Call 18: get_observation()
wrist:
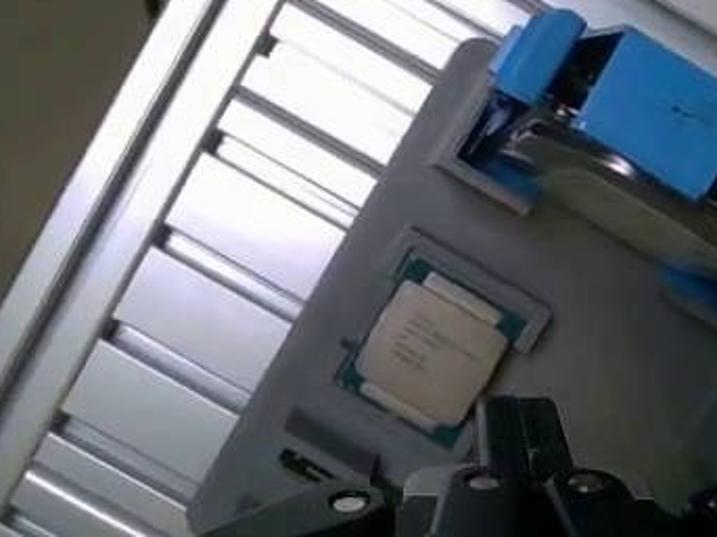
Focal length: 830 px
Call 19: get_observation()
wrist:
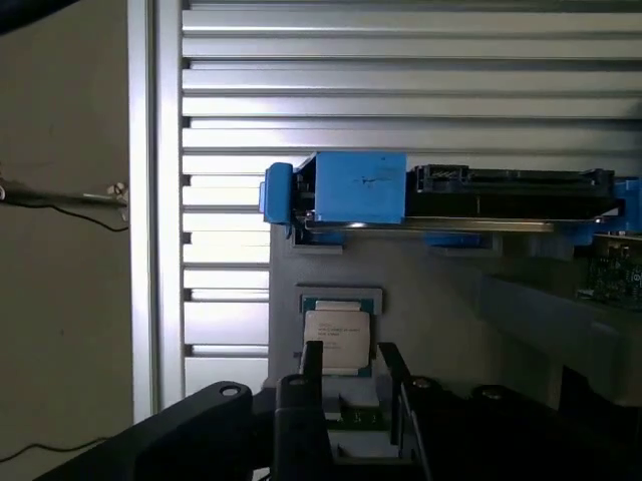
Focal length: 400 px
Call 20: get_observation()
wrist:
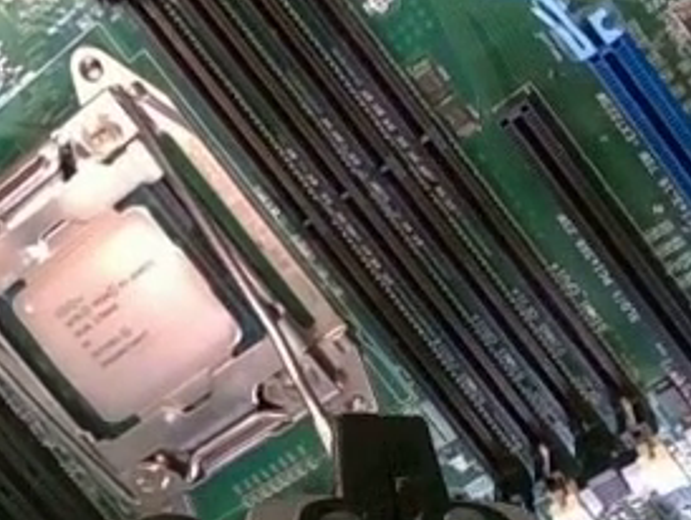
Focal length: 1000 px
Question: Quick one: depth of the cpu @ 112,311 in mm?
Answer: about 219 millimetres

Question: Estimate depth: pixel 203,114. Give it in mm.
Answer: about 208 millimetres

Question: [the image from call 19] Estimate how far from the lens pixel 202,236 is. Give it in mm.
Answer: about 276 millimetres

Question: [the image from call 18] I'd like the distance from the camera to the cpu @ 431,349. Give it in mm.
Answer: about 281 millimetres

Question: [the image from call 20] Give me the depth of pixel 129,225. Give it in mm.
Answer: about 212 millimetres

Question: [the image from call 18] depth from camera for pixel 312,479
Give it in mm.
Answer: about 278 millimetres

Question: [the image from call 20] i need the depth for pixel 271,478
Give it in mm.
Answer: about 237 millimetres

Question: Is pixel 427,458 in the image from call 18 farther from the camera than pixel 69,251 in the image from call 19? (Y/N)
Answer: N

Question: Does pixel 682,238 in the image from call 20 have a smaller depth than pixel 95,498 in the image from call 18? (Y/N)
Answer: Y

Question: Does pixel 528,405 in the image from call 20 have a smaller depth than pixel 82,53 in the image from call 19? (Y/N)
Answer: Y

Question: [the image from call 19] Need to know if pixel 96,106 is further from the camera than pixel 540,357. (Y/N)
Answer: Y

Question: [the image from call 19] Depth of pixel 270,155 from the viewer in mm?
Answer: about 272 millimetres

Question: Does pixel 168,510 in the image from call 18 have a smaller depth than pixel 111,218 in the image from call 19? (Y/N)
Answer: Y

